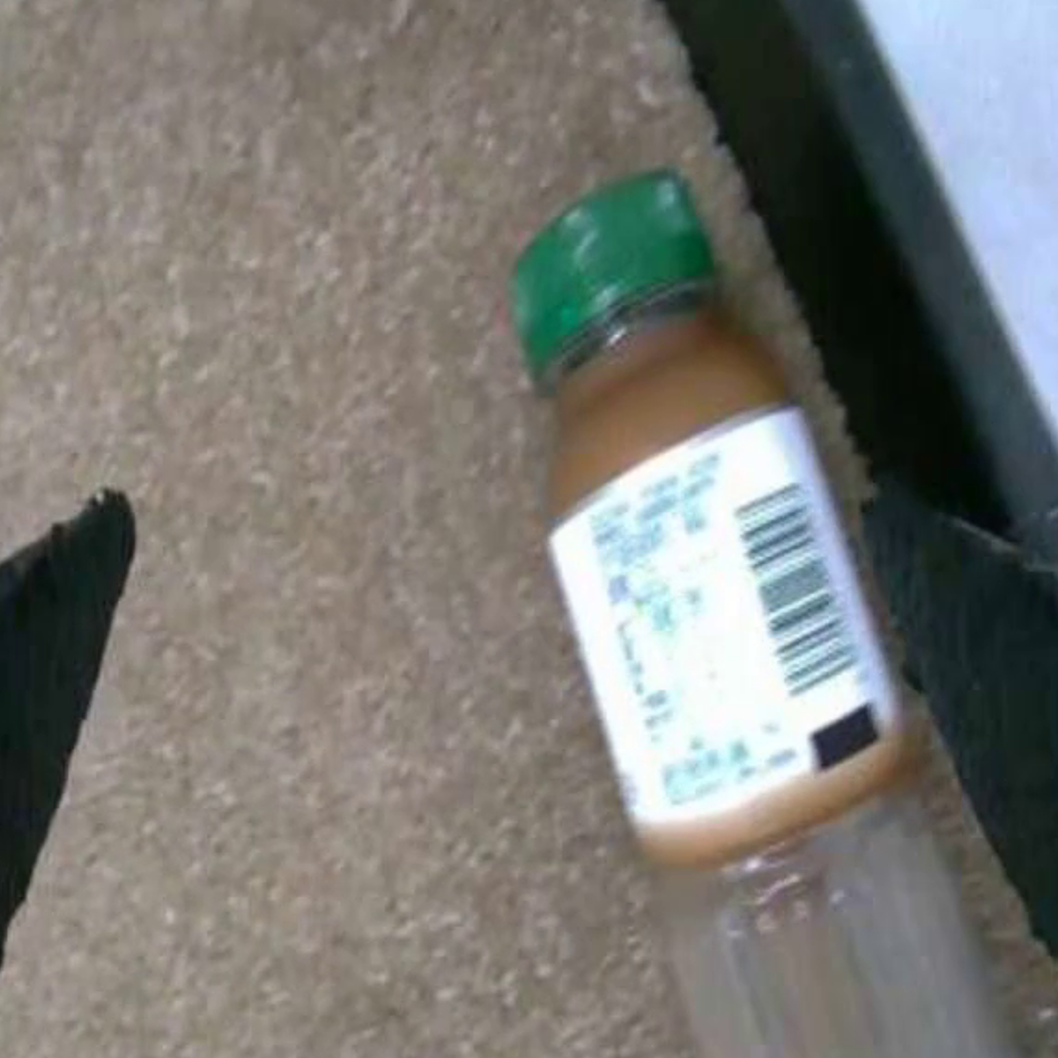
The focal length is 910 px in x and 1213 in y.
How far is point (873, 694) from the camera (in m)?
0.16
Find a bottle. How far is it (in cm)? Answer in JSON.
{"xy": [703, 561], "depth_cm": 15.8}
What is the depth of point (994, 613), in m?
0.10
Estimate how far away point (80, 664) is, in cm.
11.5
